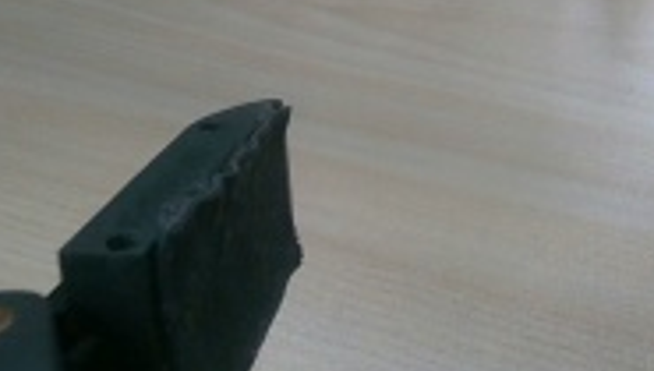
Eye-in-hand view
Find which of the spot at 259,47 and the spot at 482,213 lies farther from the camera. the spot at 259,47
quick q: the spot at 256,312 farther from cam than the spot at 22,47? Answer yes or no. no
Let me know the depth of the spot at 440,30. 22.9 centimeters
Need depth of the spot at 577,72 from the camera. 20.4 centimeters
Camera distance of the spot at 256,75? 22.7 centimeters
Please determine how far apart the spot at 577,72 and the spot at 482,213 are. 5.8 centimeters
